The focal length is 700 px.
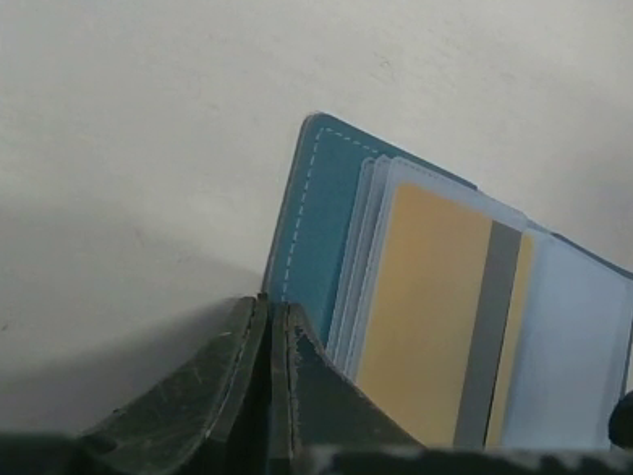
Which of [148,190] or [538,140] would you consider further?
[538,140]

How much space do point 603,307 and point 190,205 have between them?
0.547 feet

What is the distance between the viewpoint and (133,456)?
0.07 meters

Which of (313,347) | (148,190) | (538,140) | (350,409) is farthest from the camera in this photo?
(538,140)

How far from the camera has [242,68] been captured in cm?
14.9

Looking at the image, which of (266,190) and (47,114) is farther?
(266,190)

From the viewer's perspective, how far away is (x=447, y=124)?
0.19 meters

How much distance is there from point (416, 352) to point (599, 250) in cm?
9.7

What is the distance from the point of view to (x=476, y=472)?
0.110 feet

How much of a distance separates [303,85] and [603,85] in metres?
0.13

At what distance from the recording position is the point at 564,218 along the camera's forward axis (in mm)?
231

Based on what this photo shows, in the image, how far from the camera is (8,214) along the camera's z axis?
0.392 ft

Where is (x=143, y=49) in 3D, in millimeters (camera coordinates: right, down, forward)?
(-33, -36, 134)

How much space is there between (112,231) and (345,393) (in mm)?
61

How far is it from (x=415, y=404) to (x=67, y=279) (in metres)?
0.10

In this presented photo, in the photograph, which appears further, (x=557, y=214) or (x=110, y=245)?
(x=557, y=214)

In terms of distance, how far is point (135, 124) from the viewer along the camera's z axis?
13.4cm

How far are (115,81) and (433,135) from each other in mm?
89

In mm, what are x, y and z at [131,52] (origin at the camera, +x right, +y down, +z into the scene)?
(-35, -35, 132)

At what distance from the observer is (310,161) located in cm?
16.1

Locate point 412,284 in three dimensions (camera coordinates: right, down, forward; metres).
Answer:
(0.024, 0.012, 0.183)

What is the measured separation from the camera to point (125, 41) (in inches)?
5.18

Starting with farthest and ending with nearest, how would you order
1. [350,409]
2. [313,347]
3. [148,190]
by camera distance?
[148,190], [313,347], [350,409]
